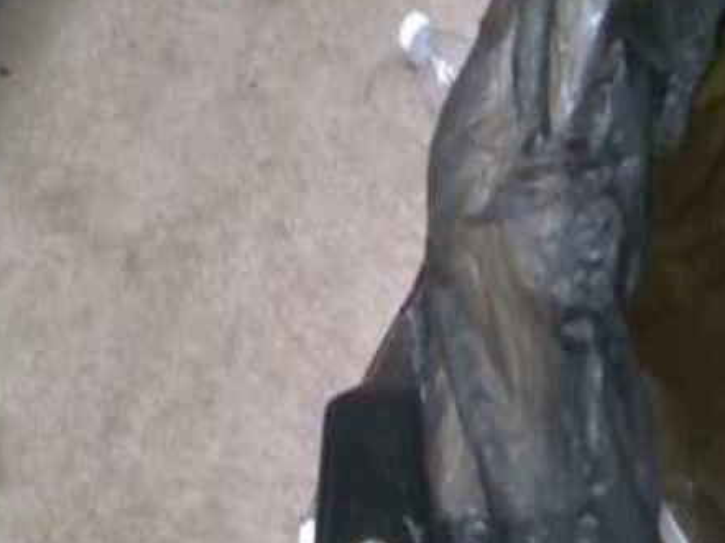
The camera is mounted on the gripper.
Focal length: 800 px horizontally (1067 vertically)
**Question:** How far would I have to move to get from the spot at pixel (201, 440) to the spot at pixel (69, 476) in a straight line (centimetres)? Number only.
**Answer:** 10.1

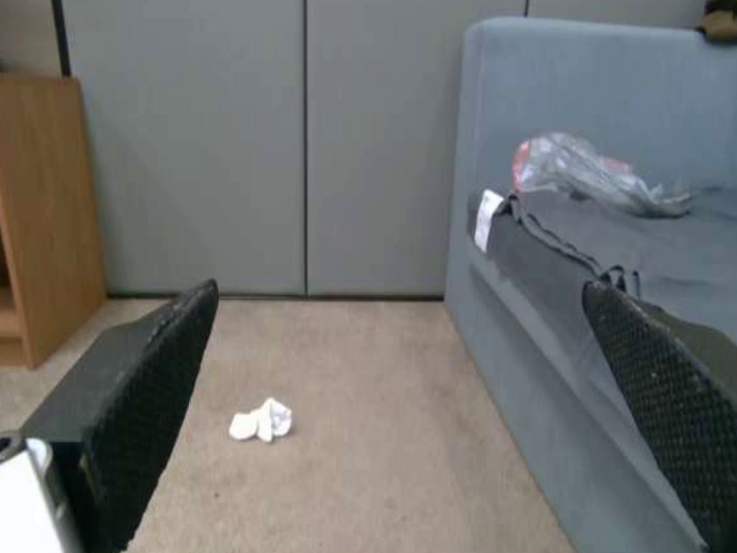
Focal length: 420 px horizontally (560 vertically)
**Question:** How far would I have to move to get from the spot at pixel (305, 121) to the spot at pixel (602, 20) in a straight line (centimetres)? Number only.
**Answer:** 88.2

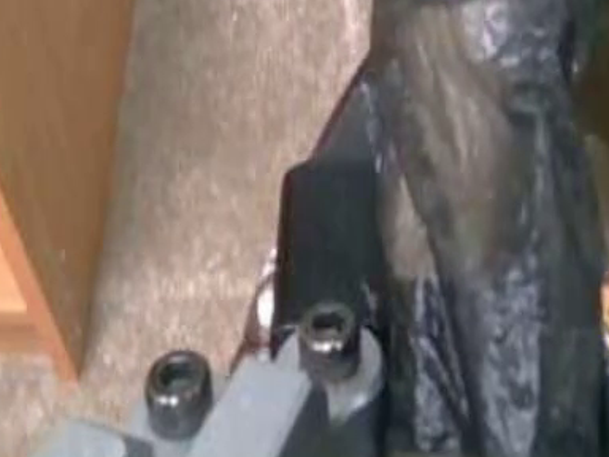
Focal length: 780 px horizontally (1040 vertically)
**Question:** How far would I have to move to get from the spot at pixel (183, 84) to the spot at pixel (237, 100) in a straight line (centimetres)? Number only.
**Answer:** 4.8

